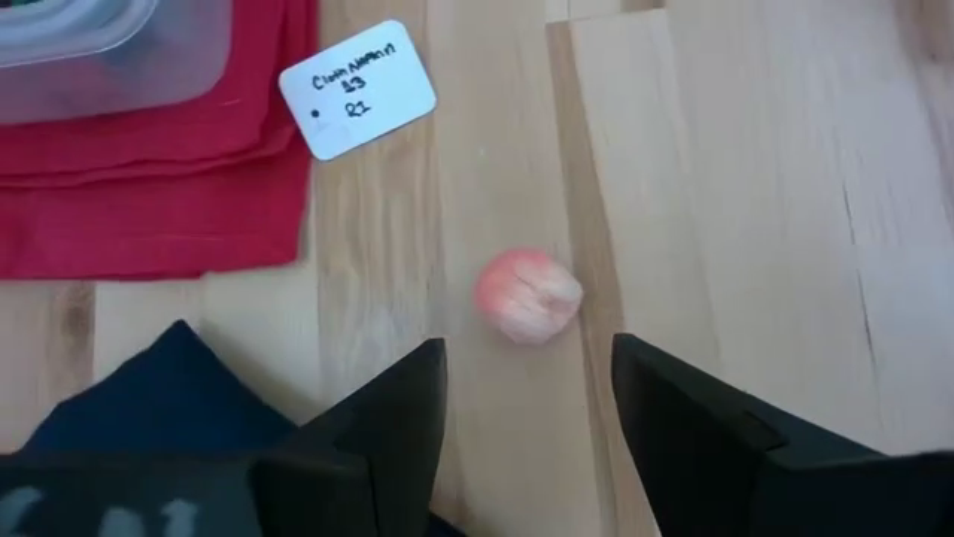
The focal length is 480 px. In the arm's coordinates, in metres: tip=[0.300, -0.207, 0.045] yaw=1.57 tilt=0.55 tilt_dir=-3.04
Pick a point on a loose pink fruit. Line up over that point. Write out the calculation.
Loose pink fruit: at (528, 293)
Where the gripper would land: (522, 361)
Error right in the image ≈ 0.002 m
Error up in the image ≈ 0.020 m
Image right, in the arm's axes = (cos(yaw), sin(yaw)) = (cos(1.57), sin(1.57)) = (0.001, 1.000)
Image up, in the arm's axes = (-sin(yaw), cos(yaw)) = (-1.000, 0.001)
Move = error right × image right + error up × image up = 0.002 × (0.001, 1.000) + 0.020 × (-1.000, 0.001) = (-0.020, 0.002) m
New position = tip + move = (0.300, -0.207) + (-0.020, 0.002) = (0.280, -0.205) m
Distance to move = √((-0.020)² + 0.002²) = 0.02010 m
Already lined up (within 0.02 m)? 0.02010 ≥ 0.02, so no
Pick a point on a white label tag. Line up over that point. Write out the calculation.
White label tag: at (358, 87)
Where the gripper would land: (522, 361)
Error right in the image ≈ -0.058 m
Error up in the image ≈ 0.099 m
Image right, in the arm's axes = (cos(yaw), sin(yaw)) = (cos(1.57), sin(1.57)) = (0.001, 1.000)
Image up, in the arm's axes = (-sin(yaw), cos(yaw)) = (-1.000, 0.001)
Move = error right × image right + error up × image up = -0.058 × (0.001, 1.000) + 0.099 × (-1.000, 0.001) = (-0.099, -0.058) m
New position = tip + move = (0.300, -0.207) + (-0.099, -0.058) = (0.201, -0.265) m
Distance to move = √((-0.099)² + (-0.058)²) = 0.115 m
Already lined up (within 0.02 m)? 0.115 ≥ 0.02, so no
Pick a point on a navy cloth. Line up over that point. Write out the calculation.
Navy cloth: at (157, 396)
Where the gripper would land: (522, 361)
Error right in the image ≈ -0.121 m
Error up in the image ≈ -0.011 m
Image right, in the arm's axes = (cos(yaw), sin(yaw)) = (cos(1.57), sin(1.57)) = (0.001, 1.000)
Image up, in the arm's axes = (-sin(yaw), cos(yaw)) = (-1.000, 0.001)
Move = error right × image right + error up × image up = -0.121 × (0.001, 1.000) + (-0.011) × (-1.000, 0.001) = (0.011, -0.121) m
New position = tip + move = (0.300, -0.207) + (0.011, -0.121) = (0.311, -0.328) m
Distance to move = √(0.011² + (-0.121)²) = 0.121 m
Already lined up (within 0.02 m)? 0.121 ≥ 0.02, so no
